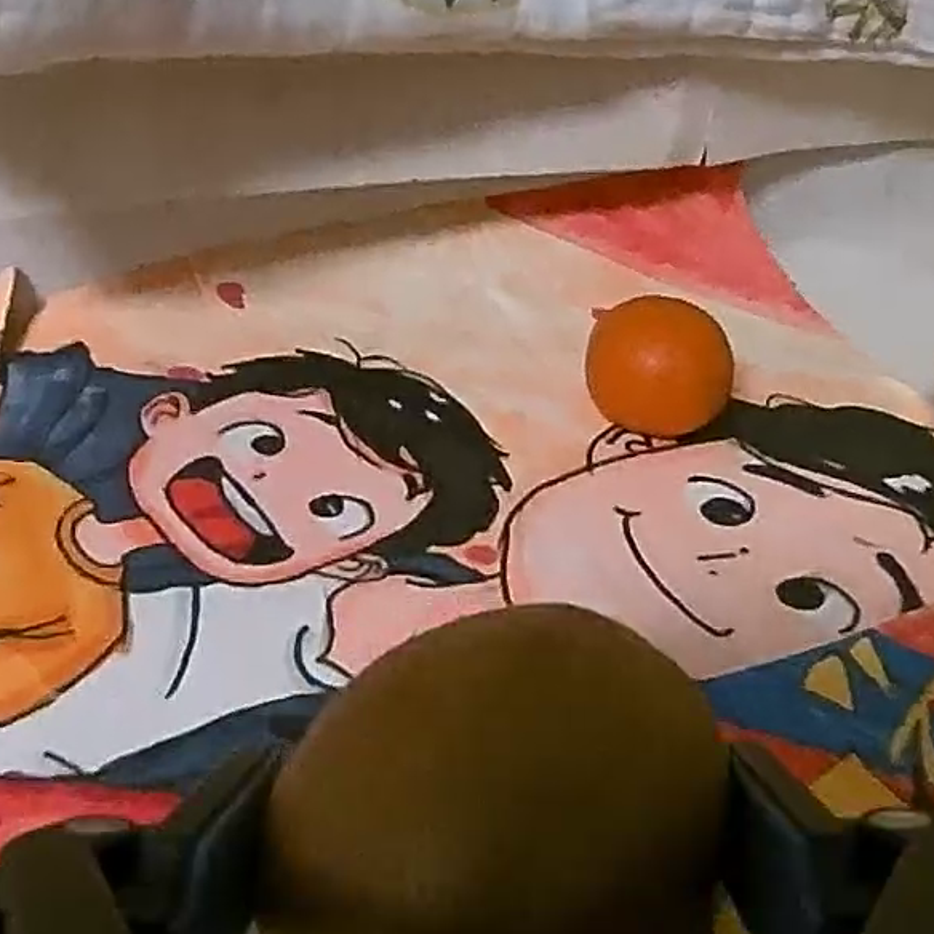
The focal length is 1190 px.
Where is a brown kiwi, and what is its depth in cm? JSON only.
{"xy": [488, 835], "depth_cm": 12.3}
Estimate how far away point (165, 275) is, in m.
0.281
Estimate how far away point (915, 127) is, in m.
0.349
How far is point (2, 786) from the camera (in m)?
0.176
